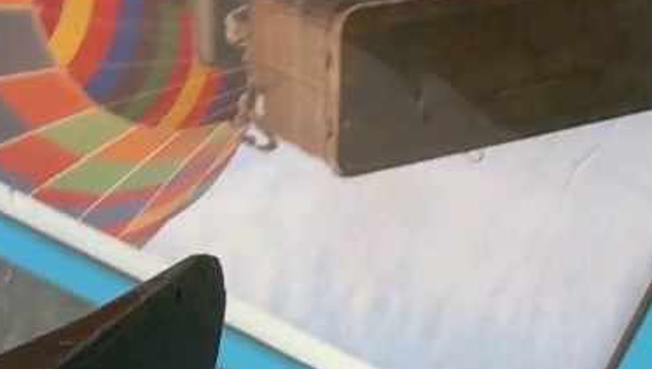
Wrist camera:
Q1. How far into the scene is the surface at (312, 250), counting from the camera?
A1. 393 millimetres

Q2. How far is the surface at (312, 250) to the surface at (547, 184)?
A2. 125 millimetres

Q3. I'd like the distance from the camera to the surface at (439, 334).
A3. 373 millimetres

